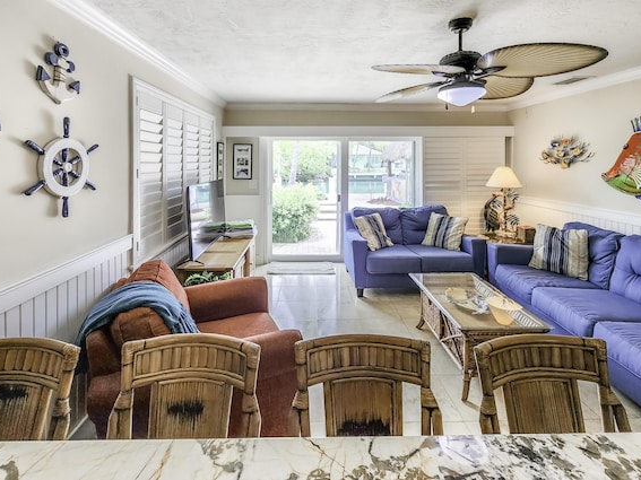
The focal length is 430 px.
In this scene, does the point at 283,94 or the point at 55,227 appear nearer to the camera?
the point at 55,227

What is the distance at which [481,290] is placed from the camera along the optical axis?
354 centimetres

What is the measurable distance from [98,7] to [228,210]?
407cm

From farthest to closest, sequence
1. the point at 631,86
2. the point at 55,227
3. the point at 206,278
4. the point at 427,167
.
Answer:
the point at 427,167 → the point at 631,86 → the point at 206,278 → the point at 55,227

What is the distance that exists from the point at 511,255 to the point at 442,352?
1.67 metres

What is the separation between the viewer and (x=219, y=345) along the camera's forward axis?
1.21m

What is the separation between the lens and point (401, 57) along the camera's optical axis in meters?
3.46

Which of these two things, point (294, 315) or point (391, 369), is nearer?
point (391, 369)

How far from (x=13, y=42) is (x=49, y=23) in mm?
337

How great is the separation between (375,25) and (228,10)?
3.03 ft

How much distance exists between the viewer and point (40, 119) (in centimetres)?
194

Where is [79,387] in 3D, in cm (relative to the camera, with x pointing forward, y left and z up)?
(231, 131, -80)

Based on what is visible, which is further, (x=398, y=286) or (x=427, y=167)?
(x=427, y=167)

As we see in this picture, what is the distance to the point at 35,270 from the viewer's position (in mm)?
1930

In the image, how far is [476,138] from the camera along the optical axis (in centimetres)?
624

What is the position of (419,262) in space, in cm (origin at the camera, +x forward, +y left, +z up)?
(478, -109, -25)

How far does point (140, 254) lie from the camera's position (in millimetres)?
3138

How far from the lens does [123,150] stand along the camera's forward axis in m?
2.83

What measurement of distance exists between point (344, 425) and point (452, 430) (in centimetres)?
142

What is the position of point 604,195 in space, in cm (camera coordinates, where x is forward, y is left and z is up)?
(445, -287, 45)

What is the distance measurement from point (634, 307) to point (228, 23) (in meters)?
3.40

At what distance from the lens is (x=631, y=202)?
408cm

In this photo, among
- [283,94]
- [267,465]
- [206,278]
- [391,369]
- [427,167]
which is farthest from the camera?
[427,167]
